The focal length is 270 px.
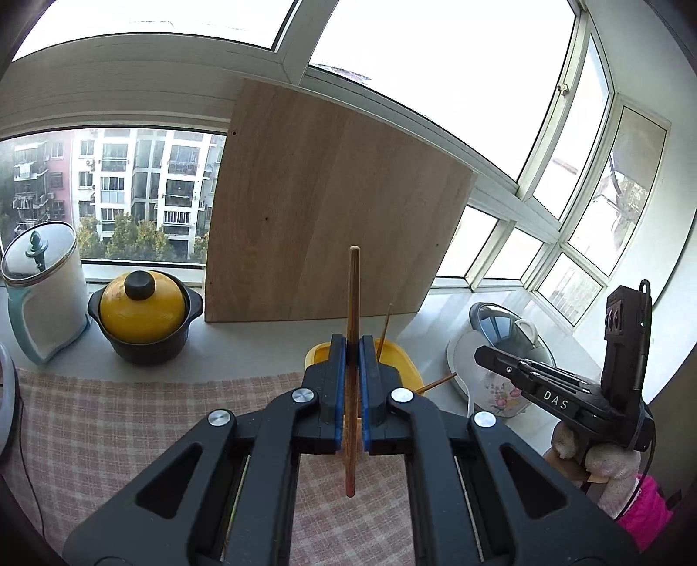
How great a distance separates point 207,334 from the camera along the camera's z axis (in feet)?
1.37

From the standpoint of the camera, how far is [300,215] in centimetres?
42.9

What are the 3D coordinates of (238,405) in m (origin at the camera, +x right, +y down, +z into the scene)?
(-0.164, 0.193, 0.336)

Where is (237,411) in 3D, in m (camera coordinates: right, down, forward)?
(-0.163, 0.199, 0.329)

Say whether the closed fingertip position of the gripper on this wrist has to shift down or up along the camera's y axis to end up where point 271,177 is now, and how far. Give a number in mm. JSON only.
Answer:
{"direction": "up", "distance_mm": 181}

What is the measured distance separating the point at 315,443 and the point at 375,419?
0.02m

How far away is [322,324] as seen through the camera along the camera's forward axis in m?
0.56

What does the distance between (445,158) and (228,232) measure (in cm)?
44.9

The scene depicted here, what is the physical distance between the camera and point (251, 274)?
0.44m

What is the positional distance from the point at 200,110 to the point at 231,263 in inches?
9.84

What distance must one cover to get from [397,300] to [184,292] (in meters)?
0.49

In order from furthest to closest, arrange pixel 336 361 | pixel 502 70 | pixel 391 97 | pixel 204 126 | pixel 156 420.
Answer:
pixel 502 70 > pixel 391 97 > pixel 204 126 > pixel 156 420 > pixel 336 361

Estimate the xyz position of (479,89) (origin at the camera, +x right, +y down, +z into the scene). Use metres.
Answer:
(0.354, -0.507, 0.537)

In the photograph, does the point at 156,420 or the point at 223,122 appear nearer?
the point at 156,420

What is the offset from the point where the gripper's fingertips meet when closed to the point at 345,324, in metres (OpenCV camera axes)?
(-0.010, 0.075, 0.460)

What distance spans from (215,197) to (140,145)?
214 millimetres

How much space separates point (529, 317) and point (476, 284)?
1.271ft

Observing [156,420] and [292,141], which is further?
[292,141]

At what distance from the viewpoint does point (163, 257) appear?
47.2 cm

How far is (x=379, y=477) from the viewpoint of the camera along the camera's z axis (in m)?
0.31

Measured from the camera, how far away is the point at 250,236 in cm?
40.5

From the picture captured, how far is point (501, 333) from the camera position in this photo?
1.849ft

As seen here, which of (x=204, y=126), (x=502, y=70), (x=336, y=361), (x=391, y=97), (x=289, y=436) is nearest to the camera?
(x=289, y=436)

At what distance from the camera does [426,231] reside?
1.935 ft

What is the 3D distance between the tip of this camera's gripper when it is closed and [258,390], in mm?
315

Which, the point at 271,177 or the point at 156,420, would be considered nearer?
the point at 156,420

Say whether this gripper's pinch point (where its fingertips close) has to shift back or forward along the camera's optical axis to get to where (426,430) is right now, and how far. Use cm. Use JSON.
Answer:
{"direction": "back", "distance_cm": 6.8}
